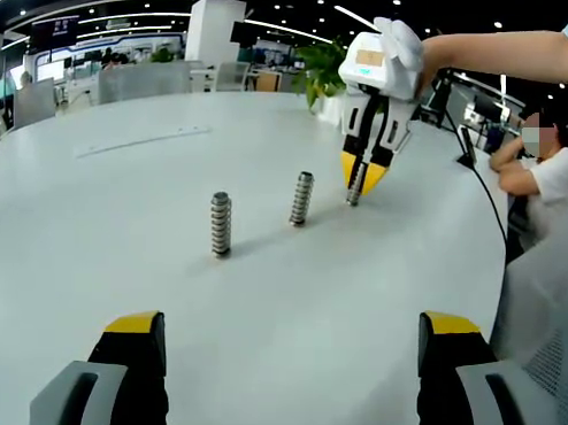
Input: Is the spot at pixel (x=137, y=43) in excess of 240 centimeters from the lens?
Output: Yes
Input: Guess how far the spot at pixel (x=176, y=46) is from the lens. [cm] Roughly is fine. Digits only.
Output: 436
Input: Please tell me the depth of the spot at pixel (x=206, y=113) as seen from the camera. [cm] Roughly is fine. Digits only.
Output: 63
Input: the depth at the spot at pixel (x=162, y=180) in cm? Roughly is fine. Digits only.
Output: 29
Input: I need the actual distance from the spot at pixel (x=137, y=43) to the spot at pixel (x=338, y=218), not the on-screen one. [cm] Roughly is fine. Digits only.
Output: 648
